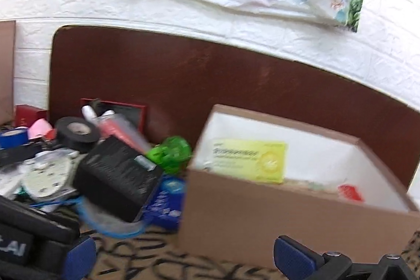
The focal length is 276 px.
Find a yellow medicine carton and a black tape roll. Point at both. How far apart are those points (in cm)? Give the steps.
Yellow medicine carton: pixel (248, 159), depth ≈ 42.8 cm
Black tape roll: pixel (78, 133), depth ≈ 40.2 cm
Gap in the image plane ≈ 27.0 cm
Depth gap = 42.8 - 40.2 = 2.6 cm
Distance = sqrt(gap in the image plane^2 + depth gap^2) = sqrt(27.0^2 + 2.6^2) = 27.1 cm
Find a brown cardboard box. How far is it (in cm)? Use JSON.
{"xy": [270, 217], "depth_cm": 27.6}
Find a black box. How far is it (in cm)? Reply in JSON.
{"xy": [120, 177], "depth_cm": 34.3}
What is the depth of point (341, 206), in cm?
25.2
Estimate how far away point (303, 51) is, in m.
0.46
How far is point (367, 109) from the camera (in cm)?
45.0
